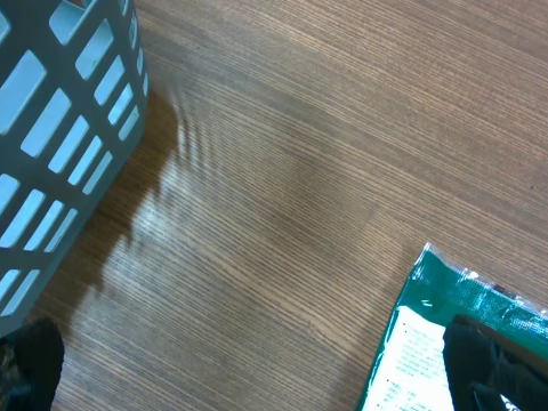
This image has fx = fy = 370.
end effector lateral offset to the grey basket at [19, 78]: Left: 7.8 cm
required vertical fingertip shift to the grey basket, wrist frame: Up: 5.7 cm
approach-axis distance from the jaw tips to the grey basket: 5.8 cm
